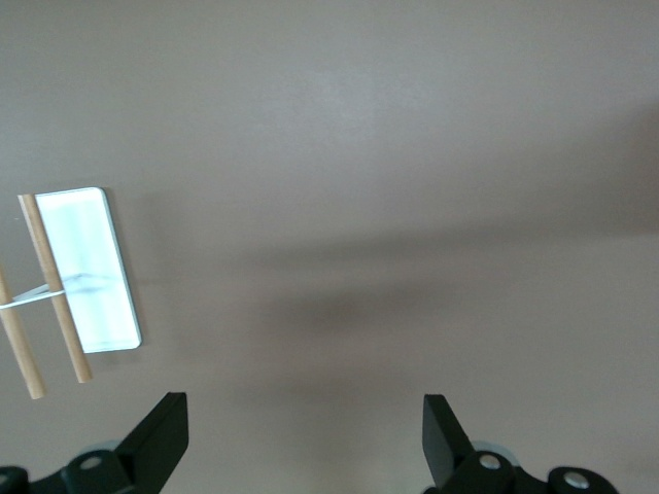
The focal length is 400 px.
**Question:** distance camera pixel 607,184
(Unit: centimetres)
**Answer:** 50.7 centimetres

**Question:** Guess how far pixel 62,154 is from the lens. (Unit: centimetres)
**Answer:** 54.0 centimetres

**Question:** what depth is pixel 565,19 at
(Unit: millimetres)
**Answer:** 465 millimetres

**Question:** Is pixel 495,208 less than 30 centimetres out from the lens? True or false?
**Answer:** false

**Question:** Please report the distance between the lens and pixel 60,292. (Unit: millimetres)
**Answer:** 478 millimetres

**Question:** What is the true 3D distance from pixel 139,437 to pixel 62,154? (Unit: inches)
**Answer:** 22.0 inches

